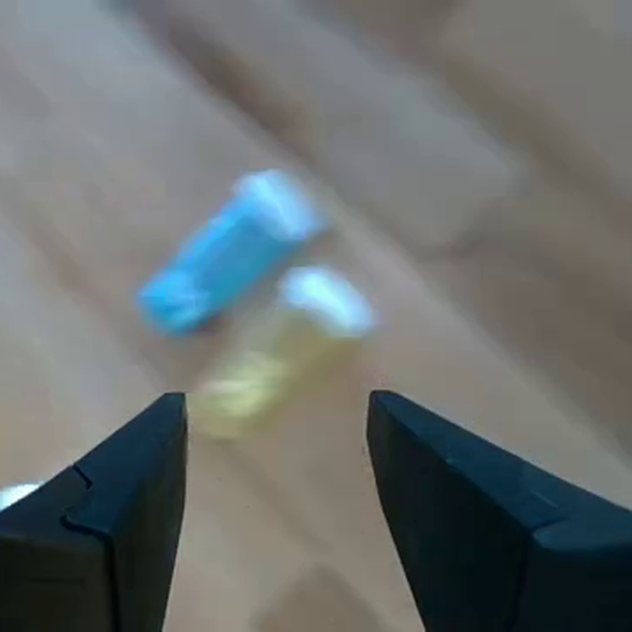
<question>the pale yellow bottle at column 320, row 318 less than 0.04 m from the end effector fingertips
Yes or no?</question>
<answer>no</answer>
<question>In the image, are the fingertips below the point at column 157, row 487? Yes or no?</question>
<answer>no</answer>
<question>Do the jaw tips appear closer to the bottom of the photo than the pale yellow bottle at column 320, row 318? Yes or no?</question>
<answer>yes</answer>
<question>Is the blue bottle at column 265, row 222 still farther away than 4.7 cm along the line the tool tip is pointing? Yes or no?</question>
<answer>yes</answer>
